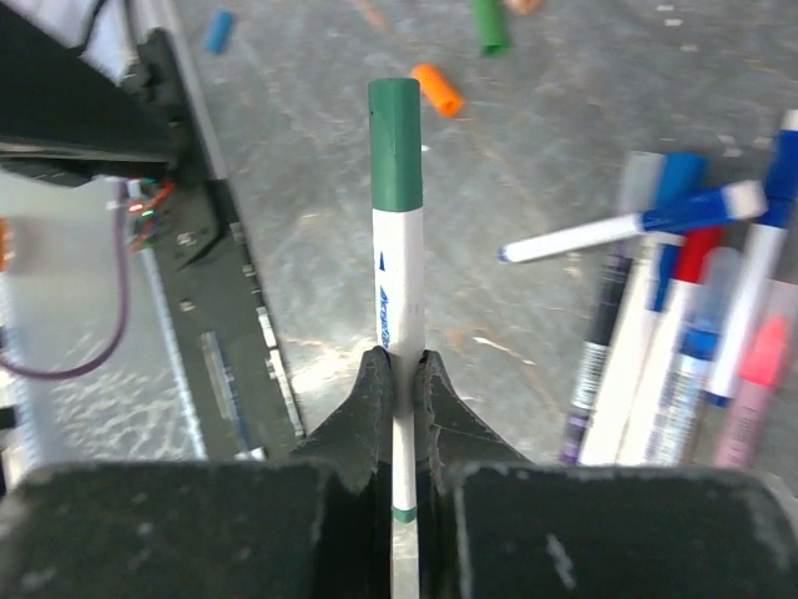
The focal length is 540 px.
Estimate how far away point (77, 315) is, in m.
0.56
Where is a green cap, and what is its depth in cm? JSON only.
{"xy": [392, 92], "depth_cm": 12.1}
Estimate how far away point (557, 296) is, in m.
0.25
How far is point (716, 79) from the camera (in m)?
0.21
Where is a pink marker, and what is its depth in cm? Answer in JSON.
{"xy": [784, 305], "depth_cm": 19.6}
